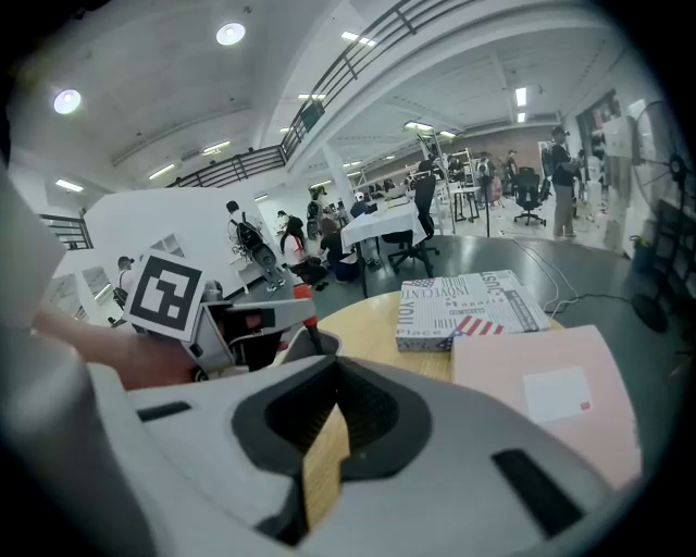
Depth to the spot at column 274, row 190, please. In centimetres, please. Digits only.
481.7
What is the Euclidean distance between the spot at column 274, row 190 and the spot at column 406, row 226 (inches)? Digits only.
201.7
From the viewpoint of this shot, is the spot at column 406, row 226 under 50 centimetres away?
no
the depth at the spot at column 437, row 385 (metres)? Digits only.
0.073
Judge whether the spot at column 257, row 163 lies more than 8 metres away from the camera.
no
